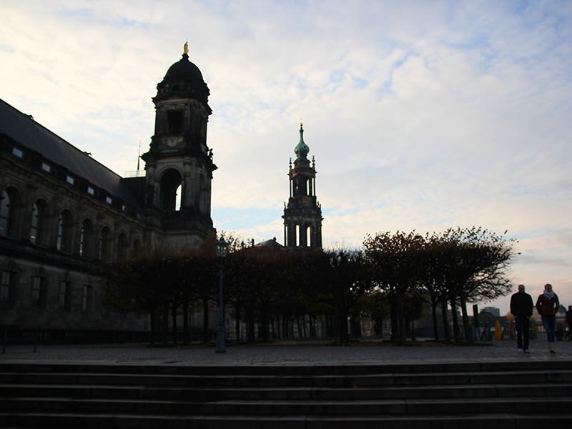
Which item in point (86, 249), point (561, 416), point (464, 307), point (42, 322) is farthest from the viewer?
point (86, 249)

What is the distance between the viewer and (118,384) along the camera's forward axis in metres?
11.5

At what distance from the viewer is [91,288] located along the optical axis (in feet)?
144

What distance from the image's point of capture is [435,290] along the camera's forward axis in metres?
30.9

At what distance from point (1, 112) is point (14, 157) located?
850cm

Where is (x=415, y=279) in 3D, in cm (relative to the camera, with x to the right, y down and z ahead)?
(810, 406, 3029)

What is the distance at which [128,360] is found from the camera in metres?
16.2

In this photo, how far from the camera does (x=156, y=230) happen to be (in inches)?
2279

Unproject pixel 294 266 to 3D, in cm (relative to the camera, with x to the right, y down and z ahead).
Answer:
(62, 355, 3331)

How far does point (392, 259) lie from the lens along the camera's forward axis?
3060cm

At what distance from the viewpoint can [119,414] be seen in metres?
10.0

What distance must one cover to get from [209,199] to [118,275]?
31.3m

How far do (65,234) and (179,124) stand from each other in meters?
26.9

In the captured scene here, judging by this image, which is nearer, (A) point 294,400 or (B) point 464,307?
(A) point 294,400

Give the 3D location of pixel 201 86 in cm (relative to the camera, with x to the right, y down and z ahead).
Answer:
(-1111, -1691, 6469)

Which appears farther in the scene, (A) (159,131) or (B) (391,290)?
(A) (159,131)

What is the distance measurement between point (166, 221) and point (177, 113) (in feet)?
48.6

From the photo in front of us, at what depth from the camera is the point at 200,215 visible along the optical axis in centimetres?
6055

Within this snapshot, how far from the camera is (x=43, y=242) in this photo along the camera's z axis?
129 ft

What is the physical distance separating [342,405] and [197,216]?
51.8 metres

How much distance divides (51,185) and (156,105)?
25.8 meters

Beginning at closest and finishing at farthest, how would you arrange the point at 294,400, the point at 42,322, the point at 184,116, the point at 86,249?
the point at 294,400
the point at 42,322
the point at 86,249
the point at 184,116

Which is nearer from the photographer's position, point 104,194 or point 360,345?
point 360,345
